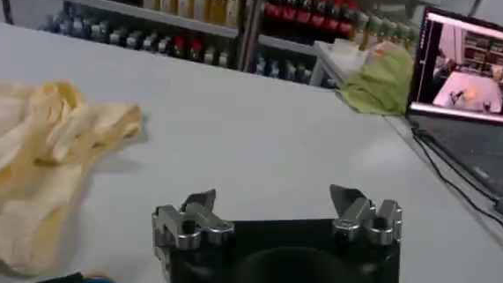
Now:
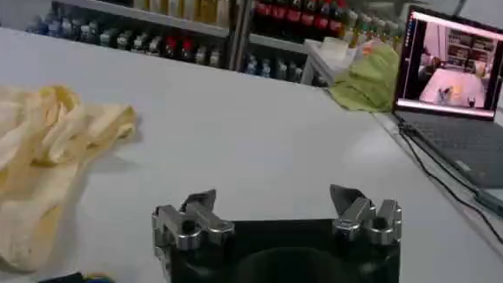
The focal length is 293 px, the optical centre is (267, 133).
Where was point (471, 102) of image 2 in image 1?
[487, 107]
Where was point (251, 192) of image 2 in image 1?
[261, 196]
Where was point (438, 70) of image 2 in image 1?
[453, 73]
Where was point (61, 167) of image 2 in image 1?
[65, 167]
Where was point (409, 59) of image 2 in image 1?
[424, 61]
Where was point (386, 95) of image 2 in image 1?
[398, 98]
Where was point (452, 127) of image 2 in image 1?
[467, 132]
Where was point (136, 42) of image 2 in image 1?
[146, 42]
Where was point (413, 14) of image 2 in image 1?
[429, 15]
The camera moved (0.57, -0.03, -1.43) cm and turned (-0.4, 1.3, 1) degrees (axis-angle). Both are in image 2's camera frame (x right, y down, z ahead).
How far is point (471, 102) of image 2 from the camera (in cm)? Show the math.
Same point in image 1: (487, 107)
Lens distortion: small
Corrected for the turn = (487, 107) rotated by (0.4, -1.3, -1) degrees = (476, 102)
Disparity in x = 476 - 471 = 5 px, too small to triangulate
Depth ≈ 76.4 cm
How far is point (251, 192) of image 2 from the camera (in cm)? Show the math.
Same point in image 1: (261, 196)
Lens distortion: small
Corrected for the turn = (261, 196) rotated by (0.4, -1.3, -1) degrees = (255, 194)
Disparity in x = 255 - 251 = 4 px, too small to triangulate
Depth ≈ 34.8 cm
